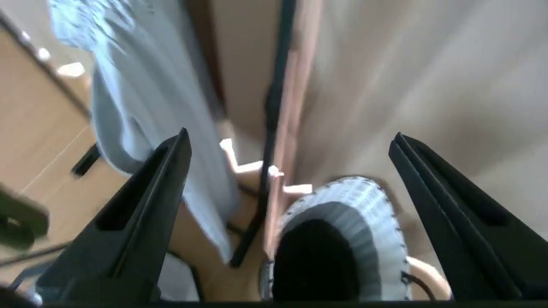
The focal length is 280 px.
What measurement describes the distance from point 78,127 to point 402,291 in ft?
4.456

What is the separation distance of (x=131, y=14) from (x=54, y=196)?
120.3 centimetres

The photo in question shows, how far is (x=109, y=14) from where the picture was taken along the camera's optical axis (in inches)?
7.93

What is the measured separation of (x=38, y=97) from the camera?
1.247 meters

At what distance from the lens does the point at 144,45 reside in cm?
22.1

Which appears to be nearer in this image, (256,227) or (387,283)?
(387,283)

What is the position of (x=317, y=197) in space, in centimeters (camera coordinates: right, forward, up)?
(11.7, 73.5, -11.2)

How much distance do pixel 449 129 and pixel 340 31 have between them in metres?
0.245

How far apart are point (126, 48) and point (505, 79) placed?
1.416 ft

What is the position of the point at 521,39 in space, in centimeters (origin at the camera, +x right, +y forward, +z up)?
(27.6, 30.3, 12.8)

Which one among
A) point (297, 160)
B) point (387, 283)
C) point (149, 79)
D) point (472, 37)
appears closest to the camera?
point (149, 79)

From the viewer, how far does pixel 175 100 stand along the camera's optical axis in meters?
0.278

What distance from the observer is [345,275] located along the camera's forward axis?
0.960 meters

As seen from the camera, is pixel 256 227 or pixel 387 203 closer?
pixel 387 203

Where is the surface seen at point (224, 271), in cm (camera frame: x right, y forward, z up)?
(-17.7, 101.1, -42.9)

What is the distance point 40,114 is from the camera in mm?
1217

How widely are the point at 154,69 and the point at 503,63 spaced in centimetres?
39.7

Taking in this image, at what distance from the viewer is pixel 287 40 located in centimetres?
26.7

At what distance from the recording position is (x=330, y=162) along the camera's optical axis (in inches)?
30.95

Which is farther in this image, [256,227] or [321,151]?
[256,227]

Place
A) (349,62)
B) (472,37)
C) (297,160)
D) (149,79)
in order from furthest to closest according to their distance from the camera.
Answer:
(297,160)
(349,62)
(472,37)
(149,79)

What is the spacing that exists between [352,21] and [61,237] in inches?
48.68

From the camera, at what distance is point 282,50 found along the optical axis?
11.04 inches
